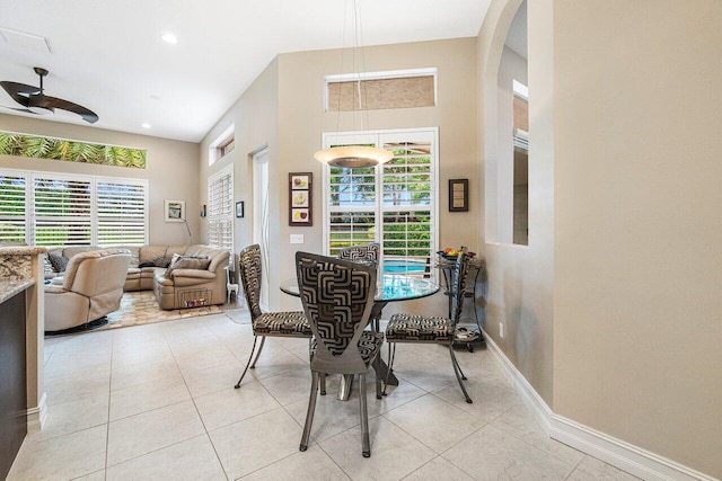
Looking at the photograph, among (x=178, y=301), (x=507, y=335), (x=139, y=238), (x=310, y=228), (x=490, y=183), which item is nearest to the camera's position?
(x=507, y=335)

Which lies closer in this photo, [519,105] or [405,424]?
[405,424]

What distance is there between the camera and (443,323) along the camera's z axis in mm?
2166

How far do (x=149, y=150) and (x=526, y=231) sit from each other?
24.8 ft

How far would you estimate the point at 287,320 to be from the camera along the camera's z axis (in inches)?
90.7

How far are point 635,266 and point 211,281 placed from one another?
195 inches

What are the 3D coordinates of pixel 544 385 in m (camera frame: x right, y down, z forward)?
(1.11, 0.88, 1.84)

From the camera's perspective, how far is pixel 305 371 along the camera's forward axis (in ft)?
8.24

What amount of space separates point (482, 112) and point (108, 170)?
7179mm

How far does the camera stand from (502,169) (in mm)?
3002

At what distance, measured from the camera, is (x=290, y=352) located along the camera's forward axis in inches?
115

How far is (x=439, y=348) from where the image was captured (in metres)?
3.00

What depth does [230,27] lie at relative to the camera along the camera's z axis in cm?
318

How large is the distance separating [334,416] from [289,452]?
1.25ft

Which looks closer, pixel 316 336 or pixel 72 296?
pixel 316 336

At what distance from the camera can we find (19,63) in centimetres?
379

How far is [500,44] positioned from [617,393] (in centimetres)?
291

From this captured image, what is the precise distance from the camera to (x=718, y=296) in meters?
1.21

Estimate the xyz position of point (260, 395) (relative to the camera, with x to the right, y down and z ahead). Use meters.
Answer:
(-0.72, 1.10, 2.14)

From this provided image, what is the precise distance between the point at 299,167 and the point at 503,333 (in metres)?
2.78

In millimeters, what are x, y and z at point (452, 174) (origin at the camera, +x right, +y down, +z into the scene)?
(1016, -736, 3338)

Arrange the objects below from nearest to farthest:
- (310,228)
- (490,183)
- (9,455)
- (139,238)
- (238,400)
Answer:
(9,455) < (238,400) < (490,183) < (310,228) < (139,238)

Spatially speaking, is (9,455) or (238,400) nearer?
(9,455)
